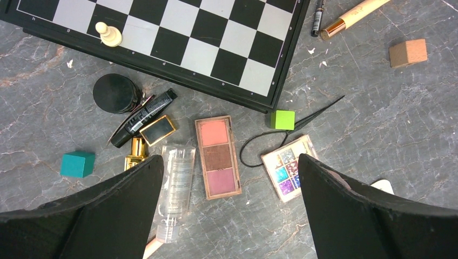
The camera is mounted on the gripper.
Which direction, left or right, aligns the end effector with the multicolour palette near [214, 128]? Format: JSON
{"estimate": "left"}
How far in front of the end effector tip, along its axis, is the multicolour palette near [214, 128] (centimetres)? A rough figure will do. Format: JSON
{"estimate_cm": 12}
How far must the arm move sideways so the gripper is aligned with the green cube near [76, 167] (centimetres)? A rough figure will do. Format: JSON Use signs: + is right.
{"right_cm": -18}
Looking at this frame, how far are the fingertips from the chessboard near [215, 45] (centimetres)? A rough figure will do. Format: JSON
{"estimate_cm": 17}
